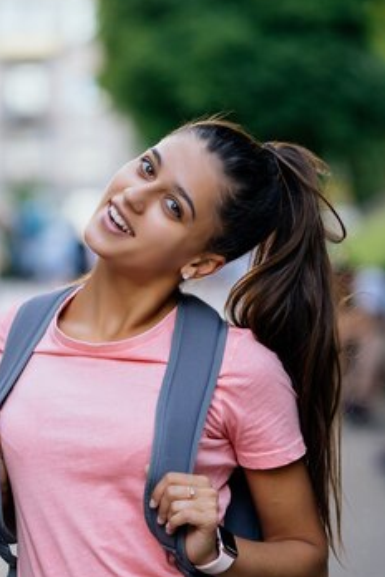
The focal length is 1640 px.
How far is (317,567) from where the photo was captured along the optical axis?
265 cm

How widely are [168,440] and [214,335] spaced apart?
0.66 ft

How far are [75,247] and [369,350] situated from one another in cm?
1194

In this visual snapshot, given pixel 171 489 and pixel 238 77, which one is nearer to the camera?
pixel 171 489

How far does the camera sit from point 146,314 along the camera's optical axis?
2.68 m

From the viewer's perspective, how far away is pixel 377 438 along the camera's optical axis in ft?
45.9

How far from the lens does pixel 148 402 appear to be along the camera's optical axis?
2552 millimetres

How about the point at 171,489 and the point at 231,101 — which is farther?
the point at 231,101

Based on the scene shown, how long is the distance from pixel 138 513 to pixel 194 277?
15.9 inches

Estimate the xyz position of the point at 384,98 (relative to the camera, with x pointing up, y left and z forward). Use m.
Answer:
(4.63, -4.68, 40.49)

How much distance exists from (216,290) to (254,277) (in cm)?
3568

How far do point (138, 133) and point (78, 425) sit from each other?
140 feet

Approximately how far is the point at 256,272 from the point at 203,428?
345 mm

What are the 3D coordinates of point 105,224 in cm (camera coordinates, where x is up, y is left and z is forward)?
(10, 14, 263)

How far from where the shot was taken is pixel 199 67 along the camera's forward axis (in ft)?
129

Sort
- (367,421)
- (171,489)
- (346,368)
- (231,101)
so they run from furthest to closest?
(231,101) > (367,421) > (346,368) > (171,489)

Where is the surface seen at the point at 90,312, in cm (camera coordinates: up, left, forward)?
(-4, 17, 271)

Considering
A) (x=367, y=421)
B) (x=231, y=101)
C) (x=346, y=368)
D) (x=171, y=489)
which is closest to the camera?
(x=171, y=489)

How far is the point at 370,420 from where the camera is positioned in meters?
15.0

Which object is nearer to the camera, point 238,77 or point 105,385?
point 105,385

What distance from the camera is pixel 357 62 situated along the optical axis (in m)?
40.5

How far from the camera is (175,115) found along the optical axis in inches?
1624

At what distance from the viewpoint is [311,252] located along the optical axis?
278 centimetres
